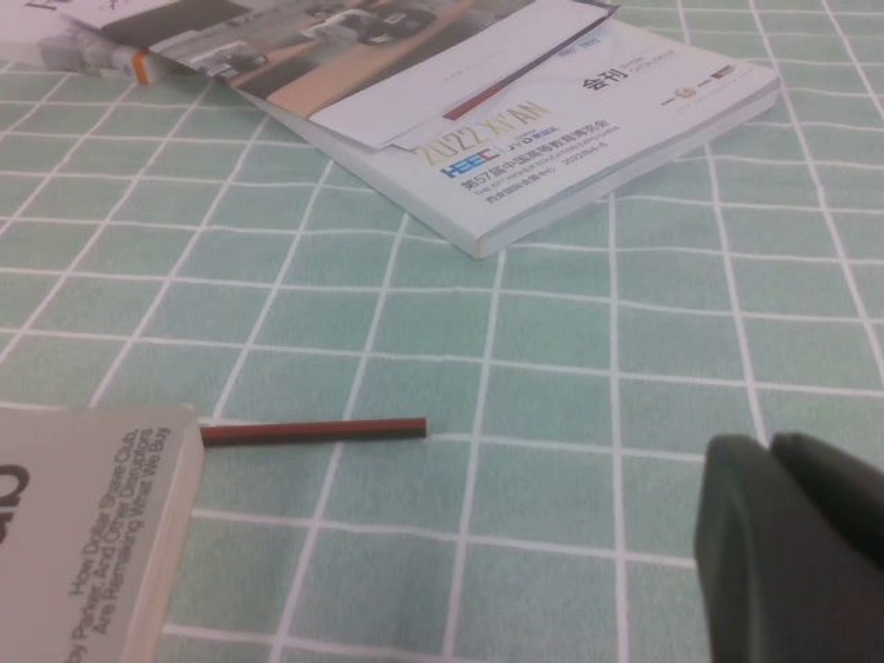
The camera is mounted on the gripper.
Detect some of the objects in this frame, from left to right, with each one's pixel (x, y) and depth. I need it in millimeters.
1. white book: [32, 32]; 540 mm
2. white book: [95, 504]; 247 mm
3. brochure with car picture: [369, 72]; 464 mm
4. brown stick: [401, 428]; 288 mm
5. white book: [619, 102]; 433 mm

